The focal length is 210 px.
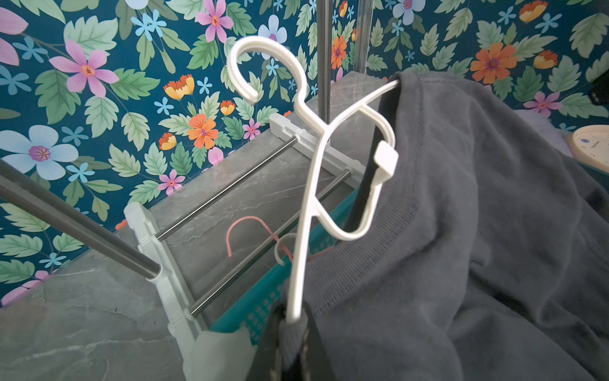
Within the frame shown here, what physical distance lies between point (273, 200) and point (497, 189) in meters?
0.350

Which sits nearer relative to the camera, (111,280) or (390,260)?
(390,260)

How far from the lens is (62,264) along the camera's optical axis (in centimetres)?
42.8

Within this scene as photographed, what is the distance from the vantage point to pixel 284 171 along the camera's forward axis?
505 millimetres

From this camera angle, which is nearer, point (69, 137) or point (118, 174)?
point (69, 137)

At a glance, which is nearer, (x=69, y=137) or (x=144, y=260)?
(x=144, y=260)

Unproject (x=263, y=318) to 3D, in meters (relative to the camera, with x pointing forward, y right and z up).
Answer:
(0.253, -0.037, -0.141)

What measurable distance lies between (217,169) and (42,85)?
0.994 feet

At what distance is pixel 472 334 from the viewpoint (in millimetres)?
161

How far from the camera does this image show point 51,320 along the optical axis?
0.354m

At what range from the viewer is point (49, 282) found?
0.401 m

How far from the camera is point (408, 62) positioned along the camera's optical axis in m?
0.699

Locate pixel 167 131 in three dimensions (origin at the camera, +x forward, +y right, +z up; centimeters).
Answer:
(46.1, -27.4, 12.2)

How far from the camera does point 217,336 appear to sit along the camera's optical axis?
0.210 metres

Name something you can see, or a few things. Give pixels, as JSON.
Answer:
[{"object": "hanger", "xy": [308, 204]}]

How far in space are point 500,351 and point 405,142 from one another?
0.158 metres

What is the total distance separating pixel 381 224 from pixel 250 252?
1.013ft

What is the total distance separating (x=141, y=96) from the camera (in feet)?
1.320
